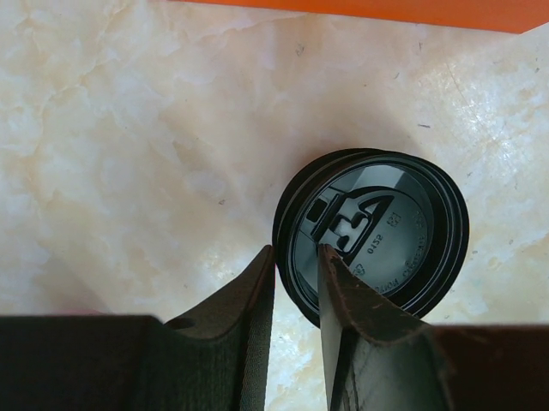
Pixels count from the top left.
### The black lid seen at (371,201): still ahead of the fingertips after they advance 2 inches in the direction they face? Answer yes or no.
no

### Is the black lid sitting left or right of the fingertips?
right

